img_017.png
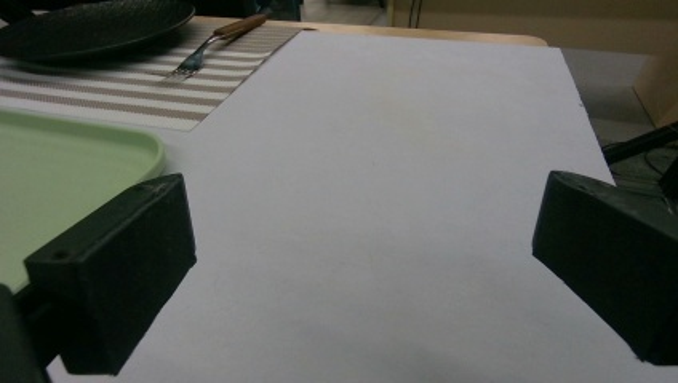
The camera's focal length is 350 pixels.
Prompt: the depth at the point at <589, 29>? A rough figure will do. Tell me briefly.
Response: It's 1.26 m away.

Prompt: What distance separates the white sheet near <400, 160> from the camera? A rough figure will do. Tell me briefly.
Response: I'd say 0.22 m.

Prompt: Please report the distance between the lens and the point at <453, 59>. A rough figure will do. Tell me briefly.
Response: Roughly 0.33 m from the viewpoint.

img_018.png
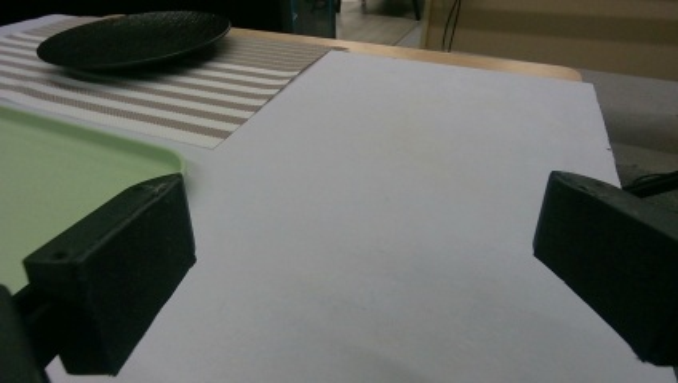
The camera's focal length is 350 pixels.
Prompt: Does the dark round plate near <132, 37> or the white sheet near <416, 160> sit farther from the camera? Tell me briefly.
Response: The dark round plate is farther.

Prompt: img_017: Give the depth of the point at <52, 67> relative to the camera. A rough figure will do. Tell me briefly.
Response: Around 0.35 m.

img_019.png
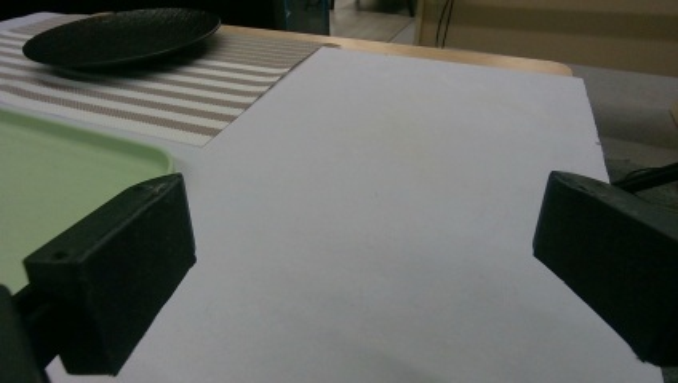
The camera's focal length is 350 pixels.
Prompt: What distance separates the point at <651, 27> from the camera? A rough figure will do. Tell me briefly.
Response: 1.16 m from the camera.

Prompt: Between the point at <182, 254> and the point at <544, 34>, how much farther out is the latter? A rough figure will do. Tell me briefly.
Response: 1.19 m behind.

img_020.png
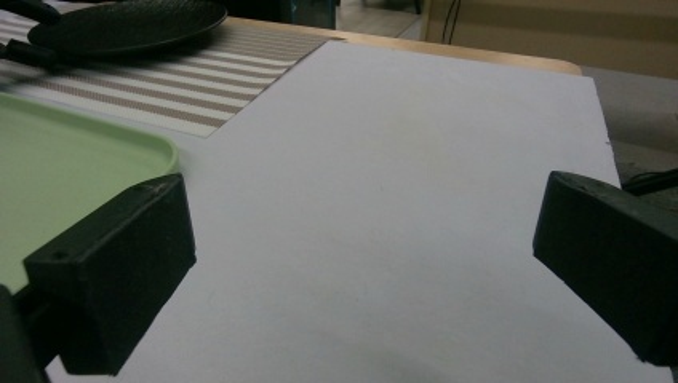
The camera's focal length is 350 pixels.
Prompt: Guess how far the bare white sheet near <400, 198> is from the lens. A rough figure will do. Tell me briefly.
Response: Depth: 0.20 m.

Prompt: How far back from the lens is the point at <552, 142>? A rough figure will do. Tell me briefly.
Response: 0.25 m, roughly.

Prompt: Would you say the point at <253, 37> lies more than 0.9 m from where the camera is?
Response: no

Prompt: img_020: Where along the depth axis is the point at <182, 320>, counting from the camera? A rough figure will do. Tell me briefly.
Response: Approximately 0.15 m.

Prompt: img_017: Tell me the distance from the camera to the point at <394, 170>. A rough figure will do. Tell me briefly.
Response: It's roughly 0.21 m from the lens.

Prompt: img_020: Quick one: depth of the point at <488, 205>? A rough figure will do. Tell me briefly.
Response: I'd say 0.20 m.

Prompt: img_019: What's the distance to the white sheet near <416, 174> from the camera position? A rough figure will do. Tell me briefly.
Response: Maybe 0.23 m.

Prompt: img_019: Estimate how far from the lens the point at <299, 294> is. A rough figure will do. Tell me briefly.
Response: Around 0.16 m.

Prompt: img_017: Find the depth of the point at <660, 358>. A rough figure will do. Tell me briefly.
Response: The depth is 0.06 m.

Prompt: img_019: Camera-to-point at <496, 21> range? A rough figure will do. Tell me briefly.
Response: It's roughly 1.32 m from the lens.

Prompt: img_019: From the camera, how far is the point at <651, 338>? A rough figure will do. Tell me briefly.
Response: Its depth is about 0.06 m.

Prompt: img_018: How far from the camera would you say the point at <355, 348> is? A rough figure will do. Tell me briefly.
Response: The point at <355, 348> sits about 0.14 m away.

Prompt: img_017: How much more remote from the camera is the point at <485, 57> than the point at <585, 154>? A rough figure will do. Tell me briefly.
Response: I'd say 0.12 m.

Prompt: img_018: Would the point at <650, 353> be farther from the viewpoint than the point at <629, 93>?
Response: no

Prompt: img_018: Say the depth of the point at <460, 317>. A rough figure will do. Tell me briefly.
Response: The camera is 0.15 m from the point at <460, 317>.

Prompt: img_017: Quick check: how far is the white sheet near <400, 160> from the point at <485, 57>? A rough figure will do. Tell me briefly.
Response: Looks like 0.19 m.

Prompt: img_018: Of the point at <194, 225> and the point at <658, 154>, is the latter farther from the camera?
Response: yes

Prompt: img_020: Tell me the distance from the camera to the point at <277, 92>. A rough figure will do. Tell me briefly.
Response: I'd estimate 0.31 m.

